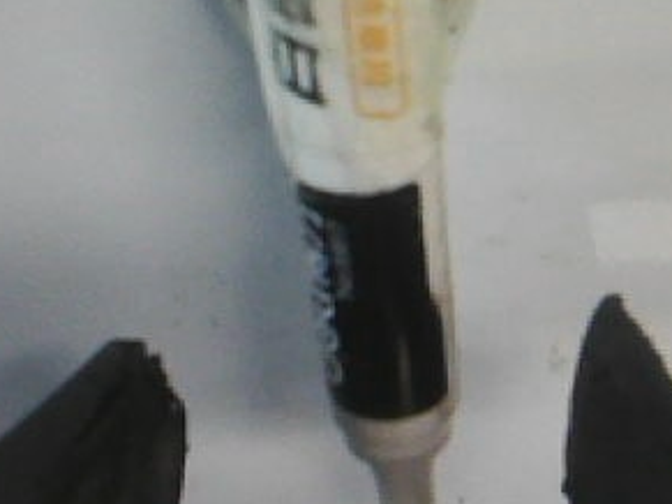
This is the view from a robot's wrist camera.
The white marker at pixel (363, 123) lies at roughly 106 mm from the camera.
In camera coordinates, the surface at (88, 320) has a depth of 151 mm.
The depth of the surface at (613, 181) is 139 mm.
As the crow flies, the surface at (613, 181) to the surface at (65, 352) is 75 mm.
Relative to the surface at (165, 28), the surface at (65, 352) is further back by 29 mm.
